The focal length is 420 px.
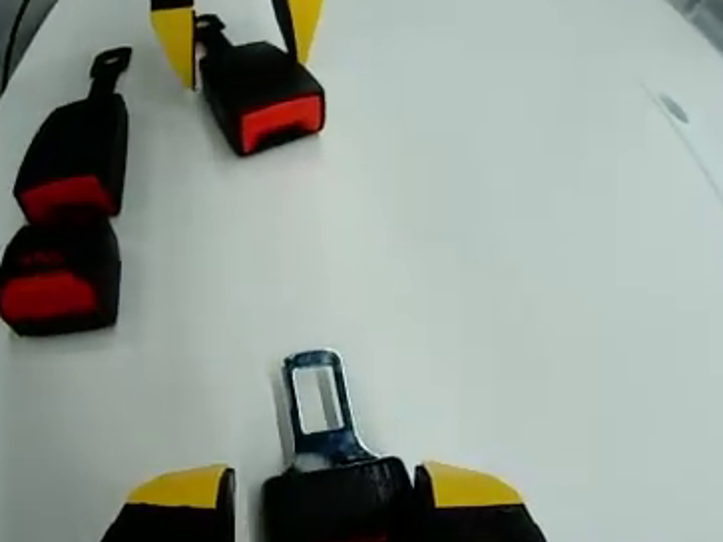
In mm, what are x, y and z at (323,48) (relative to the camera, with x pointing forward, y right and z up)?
(271, -22, 158)

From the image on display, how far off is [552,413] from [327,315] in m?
0.109

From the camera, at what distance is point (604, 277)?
0.696 feet

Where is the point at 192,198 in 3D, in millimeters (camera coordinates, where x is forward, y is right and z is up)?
(189, -80, 36)

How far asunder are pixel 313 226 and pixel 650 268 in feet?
0.694

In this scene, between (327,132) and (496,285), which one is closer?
(496,285)

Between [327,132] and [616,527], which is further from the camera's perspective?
[327,132]

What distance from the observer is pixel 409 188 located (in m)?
0.214

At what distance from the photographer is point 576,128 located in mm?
283

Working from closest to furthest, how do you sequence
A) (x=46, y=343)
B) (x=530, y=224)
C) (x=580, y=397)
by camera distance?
1. (x=46, y=343)
2. (x=580, y=397)
3. (x=530, y=224)

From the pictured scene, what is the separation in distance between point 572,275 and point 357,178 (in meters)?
0.125

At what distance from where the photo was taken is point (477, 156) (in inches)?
9.37

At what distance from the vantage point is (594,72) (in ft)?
1.122

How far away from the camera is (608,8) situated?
46.2 cm

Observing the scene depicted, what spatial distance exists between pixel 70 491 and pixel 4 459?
0.115 feet

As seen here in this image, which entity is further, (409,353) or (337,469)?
(409,353)

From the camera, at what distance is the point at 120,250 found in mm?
169

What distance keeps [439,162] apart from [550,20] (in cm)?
31.4

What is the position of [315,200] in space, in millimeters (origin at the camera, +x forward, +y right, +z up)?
(200, -21, 34)

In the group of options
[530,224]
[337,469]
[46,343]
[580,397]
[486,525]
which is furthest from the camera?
[530,224]

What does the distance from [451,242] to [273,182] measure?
91 millimetres

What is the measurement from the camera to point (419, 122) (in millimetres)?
244

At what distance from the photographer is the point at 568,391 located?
173mm
